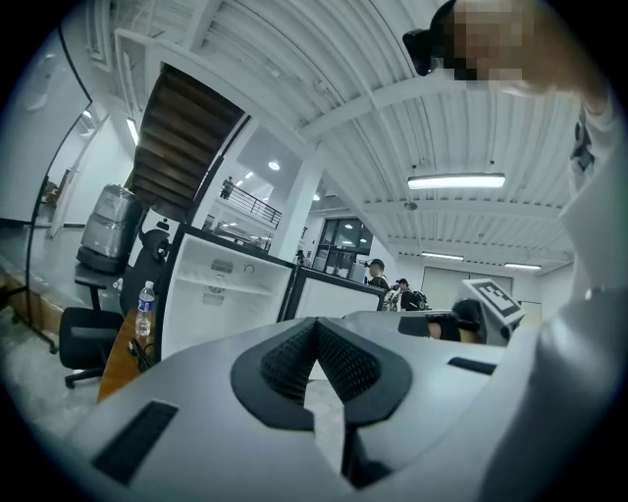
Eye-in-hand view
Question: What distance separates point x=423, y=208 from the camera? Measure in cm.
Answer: 228.7

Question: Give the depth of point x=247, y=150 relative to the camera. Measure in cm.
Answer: 230.1

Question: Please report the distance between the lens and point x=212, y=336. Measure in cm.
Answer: 51.5

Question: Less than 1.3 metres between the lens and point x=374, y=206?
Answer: no

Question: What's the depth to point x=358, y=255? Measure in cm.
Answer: 406.7

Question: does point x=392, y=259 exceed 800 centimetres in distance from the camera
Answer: no

